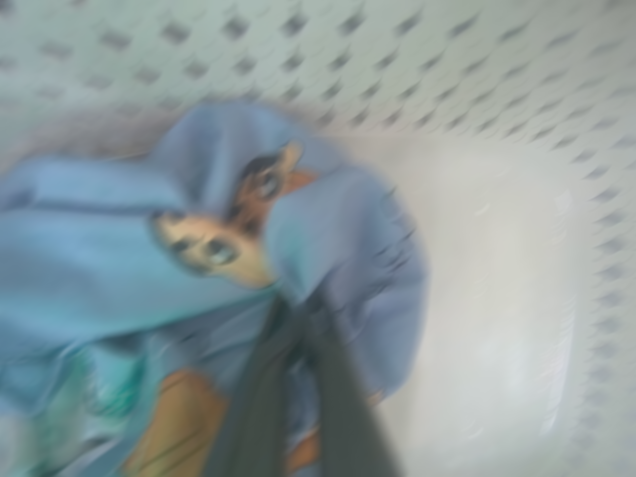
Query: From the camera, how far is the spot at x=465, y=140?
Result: 139 millimetres
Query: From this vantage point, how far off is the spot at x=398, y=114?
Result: 131 millimetres
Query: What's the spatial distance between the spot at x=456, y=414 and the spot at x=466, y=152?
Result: 128 millimetres
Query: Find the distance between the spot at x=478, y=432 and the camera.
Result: 160 millimetres
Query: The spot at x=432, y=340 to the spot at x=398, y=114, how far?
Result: 106 millimetres
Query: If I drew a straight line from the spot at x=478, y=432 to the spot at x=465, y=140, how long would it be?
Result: 144 millimetres
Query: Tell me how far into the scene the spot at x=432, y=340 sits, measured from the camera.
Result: 158 millimetres
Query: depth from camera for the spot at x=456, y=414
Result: 160 millimetres
